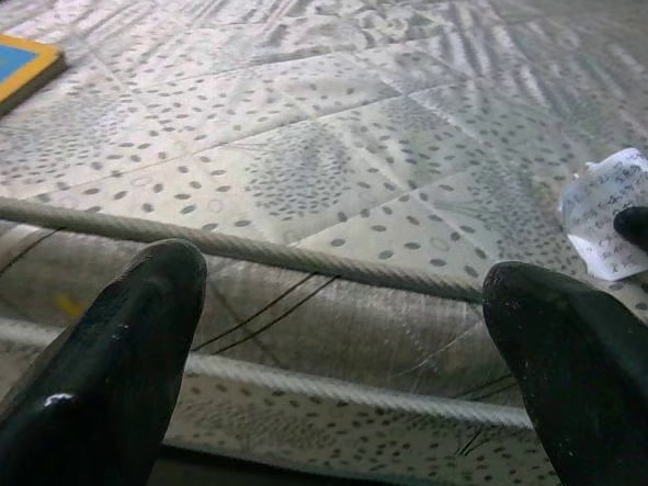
Query: How far is the paper seen at (612, 207) away from pixel (496, 117)? [inches] Digits only.
Result: 5.7
Query: Check which of pixel (496, 117) and the paper seen at (612, 207) is farther from the camera.
Result: pixel (496, 117)
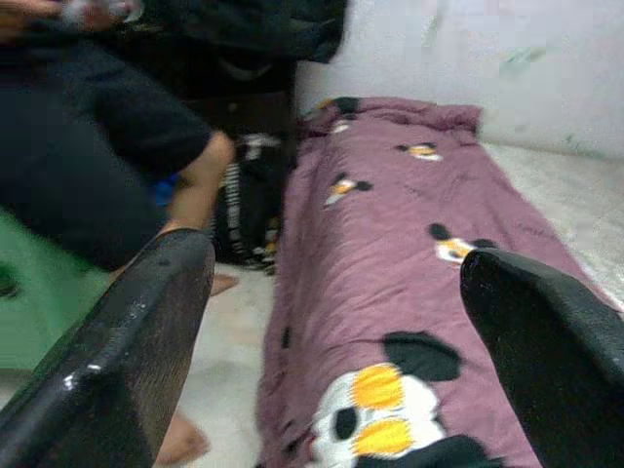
Query: How far is the striped dark bag seen at (244, 210) away from pixel (494, 239)? [inches] Digits only.
Result: 25.4
Query: Check which of the striped dark bag seen at (244, 210) and pixel (216, 402) is farther from the camera.
Result: striped dark bag seen at (244, 210)
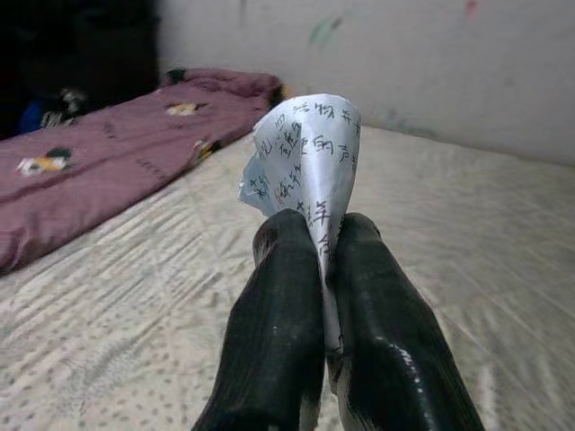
Query: How far is the wrapper seen at (305, 162) away from pixel (391, 153)? [inches] Digits only.
Result: 38.5
Query: Check which of pixel (514, 365) and pixel (102, 392) is farther from the camera.
Result: pixel (514, 365)
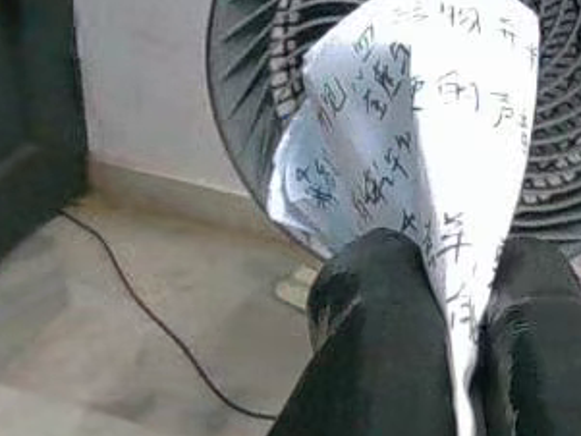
Query: How far is pixel (188, 394) away from the crumpled white paper seen at (412, 128)? [inches] Digits only.
Result: 39.8
Query: Check which of the crumpled white paper seen at (412, 128) and pixel (2, 325) is farther from the camera.
Result: pixel (2, 325)
